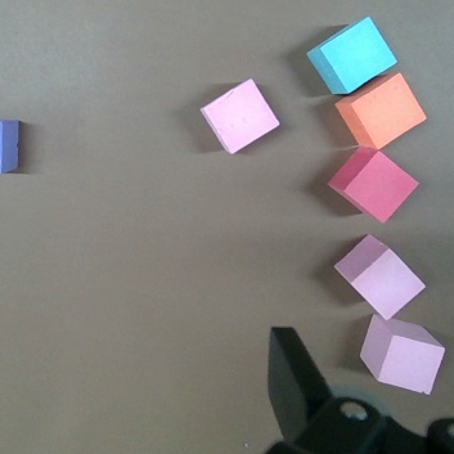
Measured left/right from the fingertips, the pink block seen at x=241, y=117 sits 10.4 centimeters to the right.
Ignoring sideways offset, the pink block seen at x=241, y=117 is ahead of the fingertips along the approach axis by 39.1 centimeters.
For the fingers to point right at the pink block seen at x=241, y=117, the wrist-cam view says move up.
